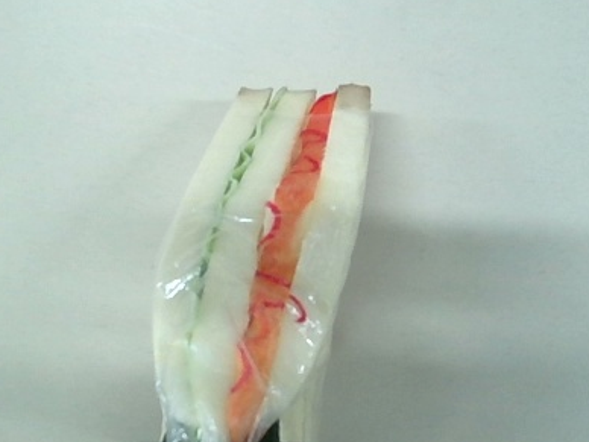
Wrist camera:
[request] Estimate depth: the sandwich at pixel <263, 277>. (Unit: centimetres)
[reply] 13.8
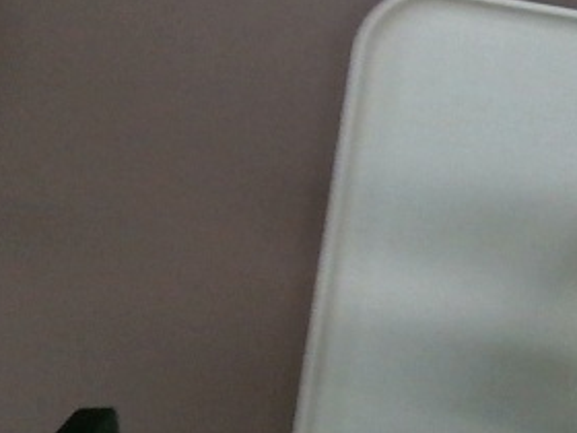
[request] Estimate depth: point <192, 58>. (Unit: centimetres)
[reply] 38.0
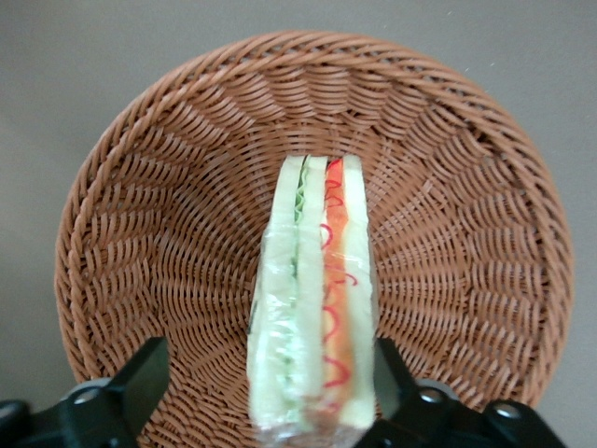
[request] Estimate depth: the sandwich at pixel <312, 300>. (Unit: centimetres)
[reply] 16.0
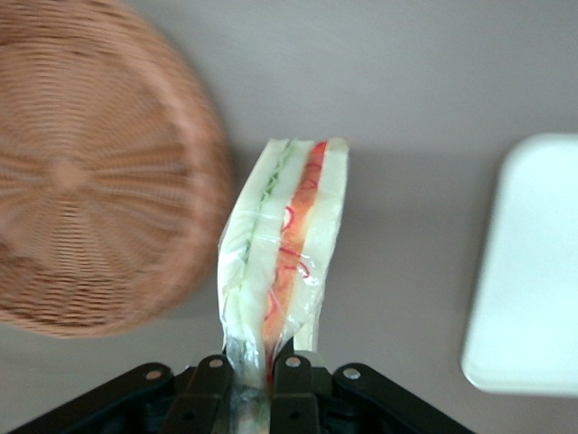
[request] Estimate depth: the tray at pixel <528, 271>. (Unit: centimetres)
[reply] 33.9
